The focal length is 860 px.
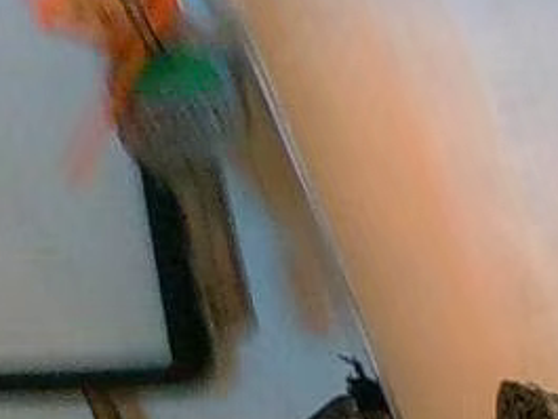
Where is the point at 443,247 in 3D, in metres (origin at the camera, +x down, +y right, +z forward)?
(0.006, 0.025, 0.130)

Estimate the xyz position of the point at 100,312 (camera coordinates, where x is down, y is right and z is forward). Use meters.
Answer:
(0.018, -0.030, 0.146)

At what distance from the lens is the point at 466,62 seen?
0.121m

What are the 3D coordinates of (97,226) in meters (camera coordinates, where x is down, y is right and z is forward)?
(0.003, -0.029, 0.140)

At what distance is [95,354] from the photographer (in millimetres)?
149

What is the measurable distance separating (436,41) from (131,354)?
0.237 ft

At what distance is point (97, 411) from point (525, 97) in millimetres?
101

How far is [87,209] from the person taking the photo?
0.456 ft

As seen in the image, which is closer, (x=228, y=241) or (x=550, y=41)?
(x=550, y=41)

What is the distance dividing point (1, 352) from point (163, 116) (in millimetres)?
61

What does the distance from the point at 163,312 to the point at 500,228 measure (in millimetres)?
56

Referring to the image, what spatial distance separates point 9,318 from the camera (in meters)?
0.151

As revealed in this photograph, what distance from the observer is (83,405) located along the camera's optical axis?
7.01 inches

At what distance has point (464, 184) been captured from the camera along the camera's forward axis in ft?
0.416

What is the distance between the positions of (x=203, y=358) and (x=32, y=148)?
43 mm

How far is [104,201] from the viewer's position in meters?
0.137

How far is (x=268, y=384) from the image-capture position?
15.4 cm

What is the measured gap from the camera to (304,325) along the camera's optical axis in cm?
14.7
